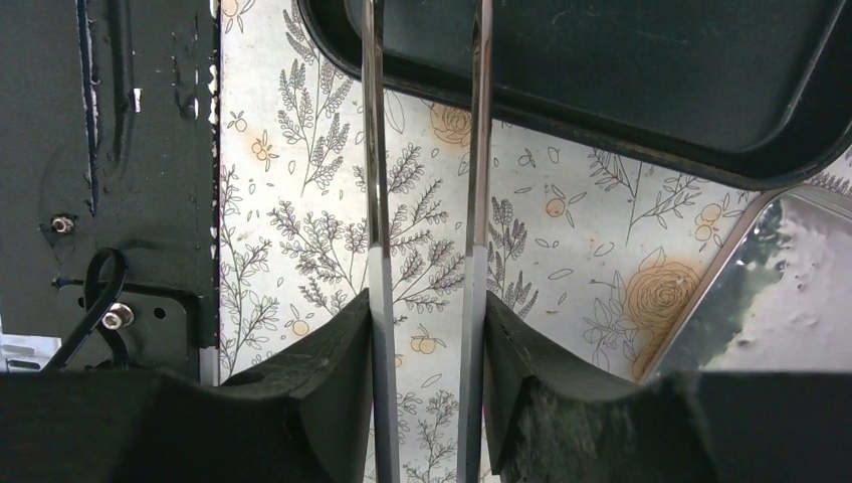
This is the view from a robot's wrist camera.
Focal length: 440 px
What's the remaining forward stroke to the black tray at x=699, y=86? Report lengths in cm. about 10.2 cm
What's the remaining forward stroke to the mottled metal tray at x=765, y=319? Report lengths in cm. about 3.4 cm
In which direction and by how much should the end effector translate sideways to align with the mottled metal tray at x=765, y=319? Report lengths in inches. 7.0 in to the right
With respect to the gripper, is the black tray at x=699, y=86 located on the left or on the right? right
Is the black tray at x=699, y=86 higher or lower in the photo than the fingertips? higher
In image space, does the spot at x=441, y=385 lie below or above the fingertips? below
